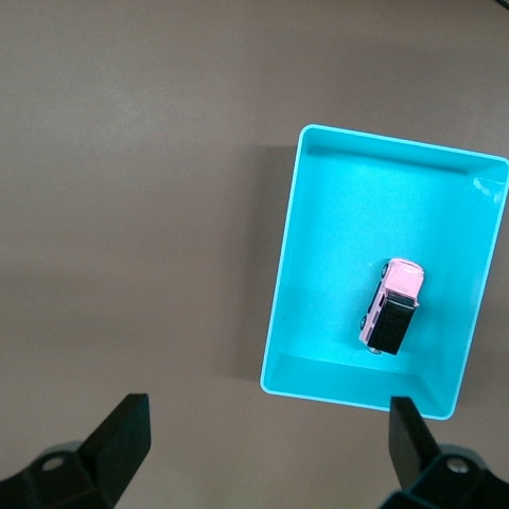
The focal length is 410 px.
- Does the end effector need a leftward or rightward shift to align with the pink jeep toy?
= right
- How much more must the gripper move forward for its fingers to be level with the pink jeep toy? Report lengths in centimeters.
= 36.1
